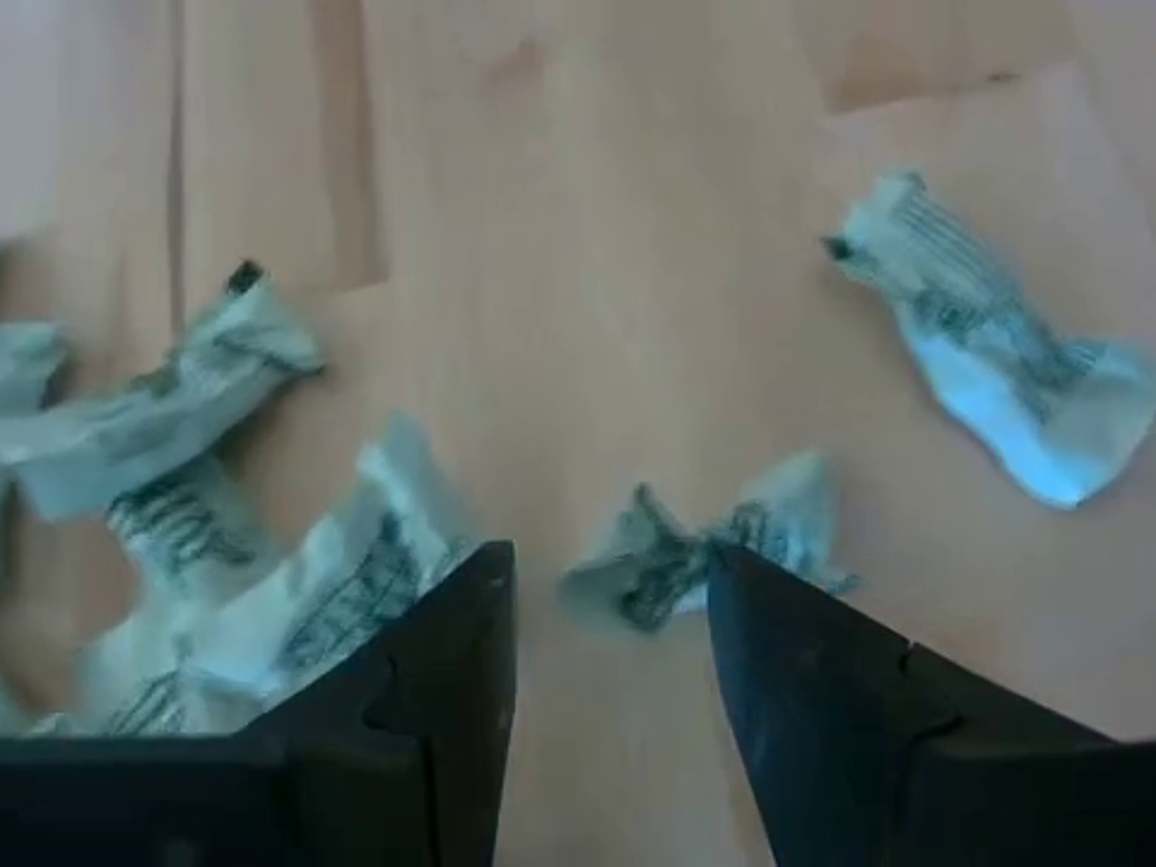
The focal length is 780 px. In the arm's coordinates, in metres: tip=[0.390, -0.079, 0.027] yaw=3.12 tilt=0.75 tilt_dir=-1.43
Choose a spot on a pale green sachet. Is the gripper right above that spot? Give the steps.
Pale green sachet: at (90, 449)
Going straight down, the gripper lands at: (617, 578)
Gap right in the image ~ -0.087 m
Gap up in the image ~ 0.024 m
Image right, in the arm's axes = (cos(yaw), sin(yaw)) = (cos(3.12), sin(3.12)) = (-1.000, 0.022)
Image up, in the arm's axes = (-sin(yaw), cos(yaw)) = (-0.022, -1.000)
Move = gap right * image right + gap up * image up = -0.087 * (-1.000, 0.022) + 0.024 * (-0.022, -1.000) = (0.086, -0.026) m
New position = tip + move = (0.390, -0.079) + (0.086, -0.026) = (0.476, -0.105) m
Distance to move = sqrt(0.086**2 + (-0.026)**2) = 0.090 m
Lined up (within 0.02 m)? 0.090 >= 0.02, so no
